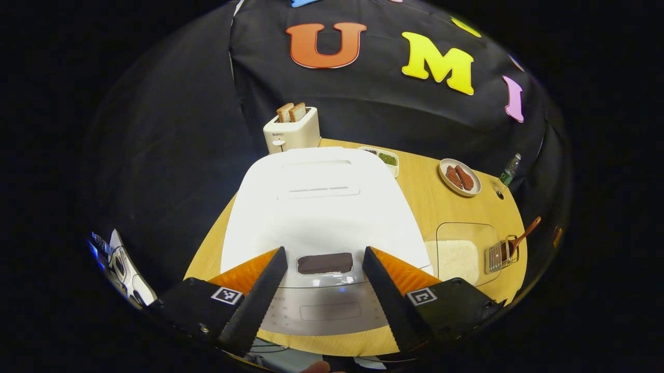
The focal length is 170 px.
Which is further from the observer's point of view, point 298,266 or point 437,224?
point 437,224

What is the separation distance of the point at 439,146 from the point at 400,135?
0.197 metres

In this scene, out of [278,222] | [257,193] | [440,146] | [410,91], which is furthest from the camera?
[440,146]

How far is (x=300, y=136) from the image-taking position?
0.394 metres

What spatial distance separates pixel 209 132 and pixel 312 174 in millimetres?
599

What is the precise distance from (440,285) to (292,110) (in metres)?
0.483

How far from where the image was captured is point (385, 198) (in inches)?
7.83

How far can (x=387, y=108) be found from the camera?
54.4 cm

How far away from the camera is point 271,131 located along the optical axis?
37.8 centimetres

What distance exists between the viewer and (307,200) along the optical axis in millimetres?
199

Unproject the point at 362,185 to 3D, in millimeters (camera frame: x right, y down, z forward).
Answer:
(40, -7, 216)

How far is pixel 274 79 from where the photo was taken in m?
0.494

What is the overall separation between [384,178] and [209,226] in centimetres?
87.3

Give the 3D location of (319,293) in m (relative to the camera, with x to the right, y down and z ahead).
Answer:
(-0.011, 0.105, 0.120)

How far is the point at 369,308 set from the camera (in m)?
0.108

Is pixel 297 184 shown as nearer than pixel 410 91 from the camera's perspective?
Yes

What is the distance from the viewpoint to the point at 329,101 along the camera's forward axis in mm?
560

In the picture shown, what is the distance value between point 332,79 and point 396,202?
0.575 m

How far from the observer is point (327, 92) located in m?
0.535

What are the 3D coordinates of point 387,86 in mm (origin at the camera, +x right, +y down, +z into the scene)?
(209, -439, 477)

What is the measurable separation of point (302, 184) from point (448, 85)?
700 millimetres

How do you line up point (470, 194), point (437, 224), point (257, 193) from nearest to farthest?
1. point (257, 193)
2. point (437, 224)
3. point (470, 194)

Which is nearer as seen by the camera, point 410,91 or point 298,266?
point 298,266
